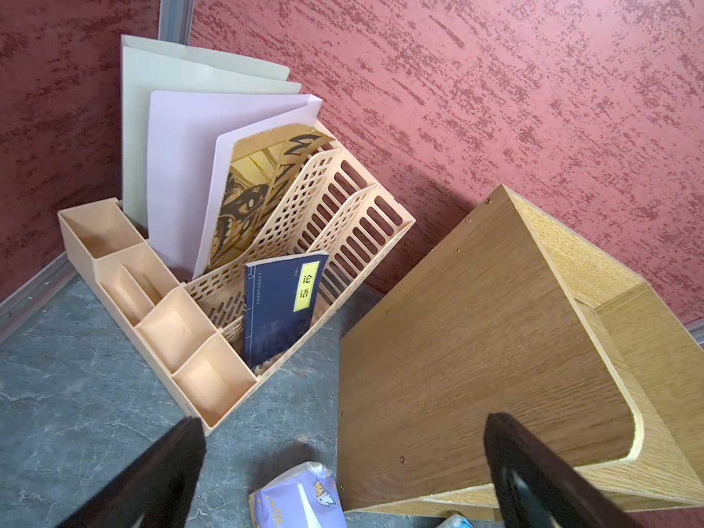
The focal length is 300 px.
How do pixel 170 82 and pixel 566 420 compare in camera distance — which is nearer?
pixel 566 420

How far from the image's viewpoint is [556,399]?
0.231m

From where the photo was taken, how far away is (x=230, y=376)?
1.392ft

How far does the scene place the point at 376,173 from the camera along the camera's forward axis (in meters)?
0.584

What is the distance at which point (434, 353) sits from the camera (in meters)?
0.361

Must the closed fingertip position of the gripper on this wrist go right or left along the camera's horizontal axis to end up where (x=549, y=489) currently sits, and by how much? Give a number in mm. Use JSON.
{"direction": "right", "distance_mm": 47}

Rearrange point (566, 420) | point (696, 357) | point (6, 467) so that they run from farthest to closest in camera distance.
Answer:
point (696, 357)
point (6, 467)
point (566, 420)

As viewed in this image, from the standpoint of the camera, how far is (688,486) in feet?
1.081

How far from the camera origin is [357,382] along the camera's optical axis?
1.624 ft

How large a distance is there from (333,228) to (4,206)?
1.316 feet

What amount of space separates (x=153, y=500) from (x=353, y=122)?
545 millimetres

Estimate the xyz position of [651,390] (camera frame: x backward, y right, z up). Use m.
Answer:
(-0.408, 0.403, -0.159)

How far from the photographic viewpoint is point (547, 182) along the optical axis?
545mm

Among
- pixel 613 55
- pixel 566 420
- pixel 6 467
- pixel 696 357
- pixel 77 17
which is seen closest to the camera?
pixel 566 420

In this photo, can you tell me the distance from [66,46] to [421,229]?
0.594 m

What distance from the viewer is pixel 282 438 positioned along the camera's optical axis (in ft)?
1.476

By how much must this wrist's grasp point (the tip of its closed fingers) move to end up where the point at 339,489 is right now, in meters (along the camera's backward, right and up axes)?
(-0.345, -0.016, -0.264)

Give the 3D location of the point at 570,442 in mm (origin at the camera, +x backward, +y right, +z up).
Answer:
(-214, 154, -118)

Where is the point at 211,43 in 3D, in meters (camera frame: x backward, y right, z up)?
(-0.481, -0.232, 0.340)

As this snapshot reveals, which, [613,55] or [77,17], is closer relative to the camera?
[77,17]

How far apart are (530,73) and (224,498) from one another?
70.0 cm

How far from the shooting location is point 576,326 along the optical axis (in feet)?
0.768

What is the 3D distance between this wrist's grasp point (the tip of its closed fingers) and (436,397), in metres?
0.274

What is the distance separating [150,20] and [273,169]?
0.269 metres

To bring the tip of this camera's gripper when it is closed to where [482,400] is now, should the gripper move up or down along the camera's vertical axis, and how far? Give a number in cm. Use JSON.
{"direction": "down", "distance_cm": 7.1}

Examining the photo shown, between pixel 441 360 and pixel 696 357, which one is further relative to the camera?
pixel 696 357

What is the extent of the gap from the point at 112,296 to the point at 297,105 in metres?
0.373
